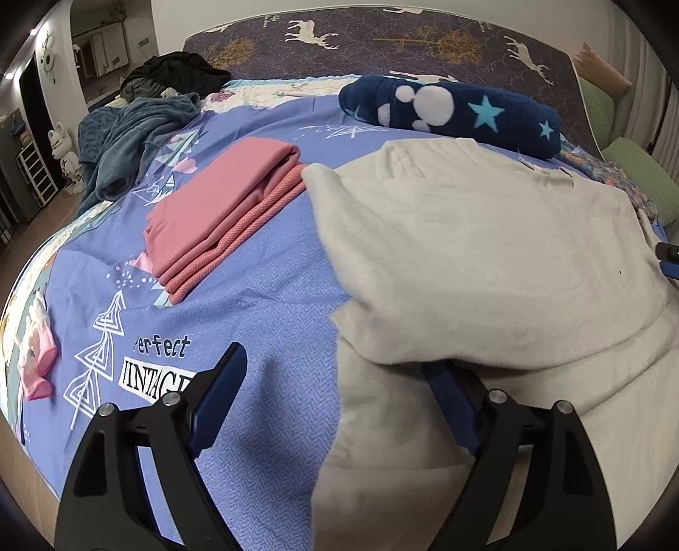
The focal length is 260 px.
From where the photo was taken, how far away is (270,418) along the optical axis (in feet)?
0.35

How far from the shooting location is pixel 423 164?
214 millimetres

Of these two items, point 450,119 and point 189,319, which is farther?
point 450,119

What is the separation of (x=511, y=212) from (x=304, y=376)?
190 millimetres

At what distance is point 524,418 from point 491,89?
0.41m

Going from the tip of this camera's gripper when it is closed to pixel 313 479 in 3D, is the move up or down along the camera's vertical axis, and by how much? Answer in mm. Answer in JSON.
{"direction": "down", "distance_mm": 51}

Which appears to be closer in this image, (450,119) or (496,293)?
(496,293)

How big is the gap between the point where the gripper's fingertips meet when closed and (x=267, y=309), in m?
0.05

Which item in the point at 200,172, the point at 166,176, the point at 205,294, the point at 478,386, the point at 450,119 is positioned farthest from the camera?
the point at 166,176

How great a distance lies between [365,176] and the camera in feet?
0.67

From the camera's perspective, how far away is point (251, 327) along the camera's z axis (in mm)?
146

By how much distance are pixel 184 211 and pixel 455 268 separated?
283 mm

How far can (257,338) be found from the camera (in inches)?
5.48

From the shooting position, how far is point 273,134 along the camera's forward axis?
458mm

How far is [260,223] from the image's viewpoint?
0.740 feet

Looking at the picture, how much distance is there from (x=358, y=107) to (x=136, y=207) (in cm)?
47.4

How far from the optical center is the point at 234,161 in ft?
0.89

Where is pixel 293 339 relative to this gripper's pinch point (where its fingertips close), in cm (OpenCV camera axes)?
(-2.2, -0.2, 0.1)

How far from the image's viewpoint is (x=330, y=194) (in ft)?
0.51

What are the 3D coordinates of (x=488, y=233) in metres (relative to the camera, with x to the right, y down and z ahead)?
(0.104, -0.029, 0.155)

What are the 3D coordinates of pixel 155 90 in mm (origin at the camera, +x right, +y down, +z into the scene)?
(-699, -713, 626)

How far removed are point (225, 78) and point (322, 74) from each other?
386 mm

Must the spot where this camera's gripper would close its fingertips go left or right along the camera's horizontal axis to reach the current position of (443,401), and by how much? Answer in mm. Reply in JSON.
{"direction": "right", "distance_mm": 40}

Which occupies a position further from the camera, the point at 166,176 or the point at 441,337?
the point at 166,176

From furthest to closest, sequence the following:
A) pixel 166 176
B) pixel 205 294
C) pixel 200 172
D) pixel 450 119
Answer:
pixel 166 176
pixel 200 172
pixel 450 119
pixel 205 294

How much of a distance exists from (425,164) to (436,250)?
114 mm

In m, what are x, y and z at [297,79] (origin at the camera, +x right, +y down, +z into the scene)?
(-0.136, -0.679, 0.711)
